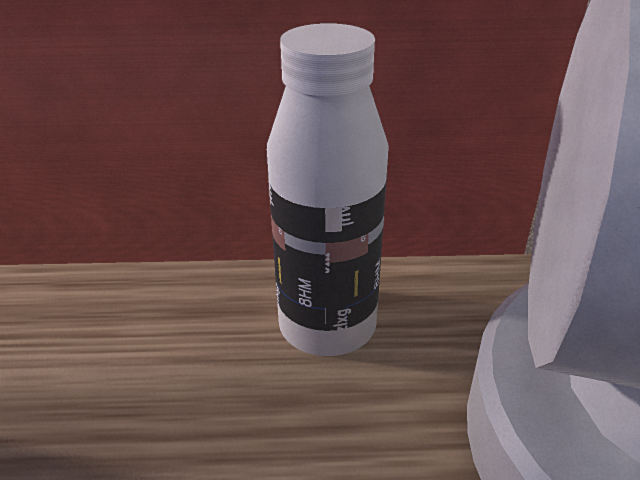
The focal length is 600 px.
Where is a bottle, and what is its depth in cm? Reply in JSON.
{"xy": [327, 189], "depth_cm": 19.8}
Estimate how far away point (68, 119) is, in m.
0.586
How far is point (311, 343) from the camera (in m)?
0.244
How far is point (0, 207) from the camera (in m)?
0.646
